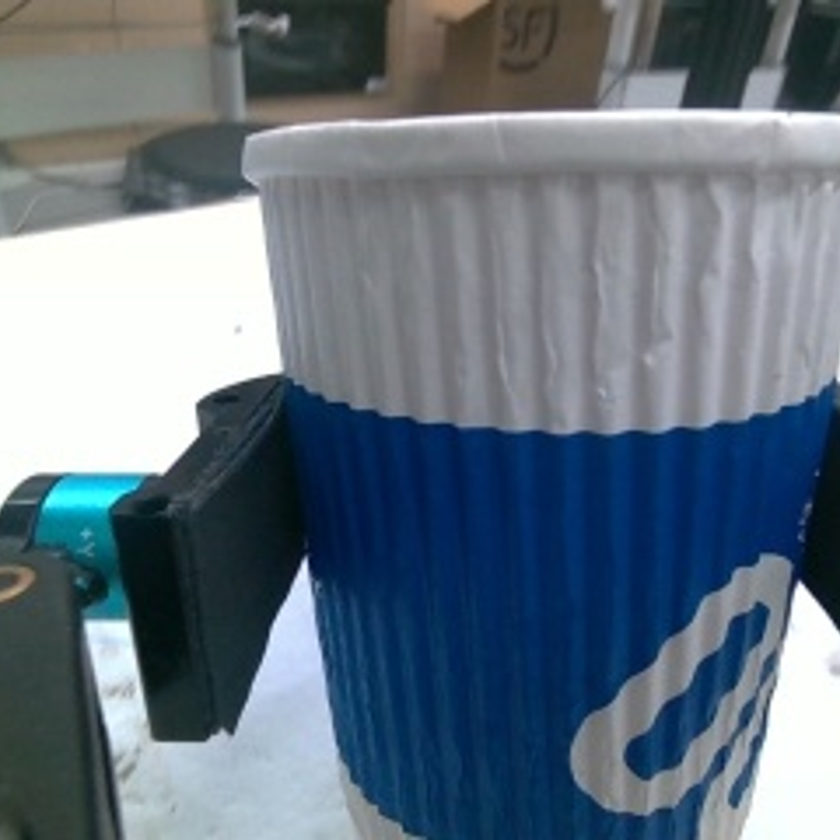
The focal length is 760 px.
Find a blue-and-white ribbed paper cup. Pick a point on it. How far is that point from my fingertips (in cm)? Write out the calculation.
Where the fingertips would meet: at (537, 469), depth ≈ 11.4 cm
Blue-and-white ribbed paper cup: at (554, 435), depth ≈ 6.6 cm
Forward = object depth − fingertip depth = 6.6 − 11.4 = -4.8 cm
Right of the fingertips ≈ -0.2 cm
Down from the fingertips ≈ -0.6 cm
Straight-line distance = √(forward² + right² + down²) = √((-4.8)² + (-0.2)² + (-0.6)²) = 4.8 cm
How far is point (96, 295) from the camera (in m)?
0.271
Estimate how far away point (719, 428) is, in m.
0.068
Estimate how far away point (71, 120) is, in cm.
160.5
